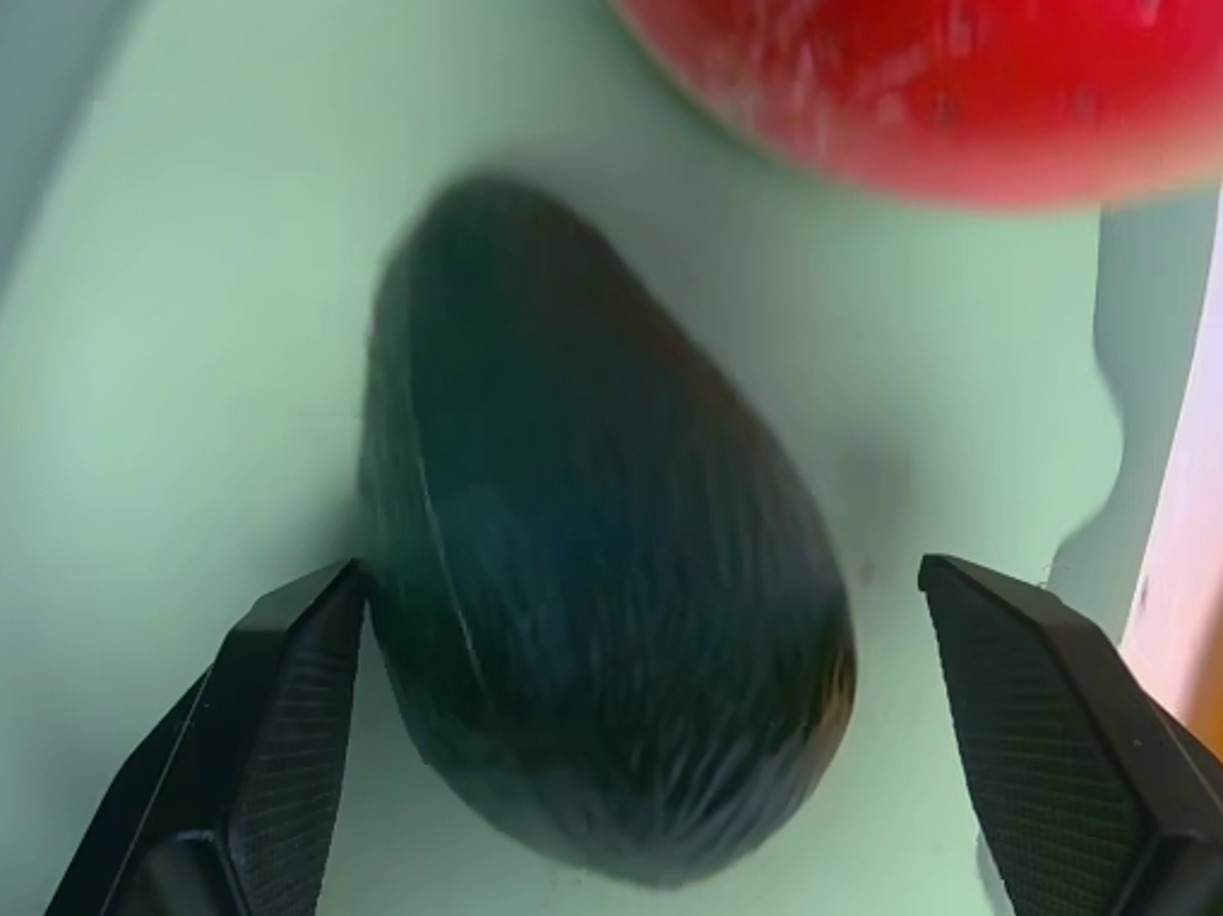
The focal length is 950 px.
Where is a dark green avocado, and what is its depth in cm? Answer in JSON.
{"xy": [611, 599], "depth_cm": 10.4}
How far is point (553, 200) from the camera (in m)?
0.137
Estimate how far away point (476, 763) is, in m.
0.111
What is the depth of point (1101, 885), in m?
0.084
